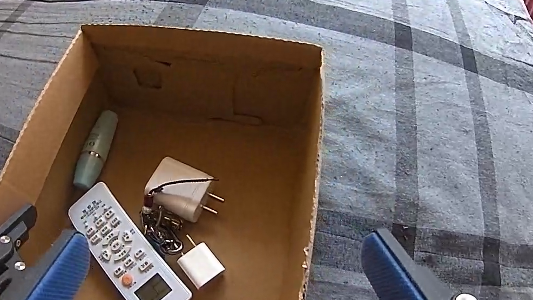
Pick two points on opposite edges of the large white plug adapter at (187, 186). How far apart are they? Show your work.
True size ≈ 4.3 cm
Opposite edges: (174, 213), (197, 169)
Apparent size = √((197 - 174)² + (213 - 169)²) = 50 px
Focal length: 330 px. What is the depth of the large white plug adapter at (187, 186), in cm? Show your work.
Distance = focal length × true size / apparent size = 330 × 4.3 / 50 = 28.4 cm
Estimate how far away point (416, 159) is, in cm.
31.6
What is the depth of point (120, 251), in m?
0.256
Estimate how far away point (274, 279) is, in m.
0.263
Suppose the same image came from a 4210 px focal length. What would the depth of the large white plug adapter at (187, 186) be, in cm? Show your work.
Distance = focal length × true size / apparent size = 4210 × 4.3 / 50 = 362.1 cm
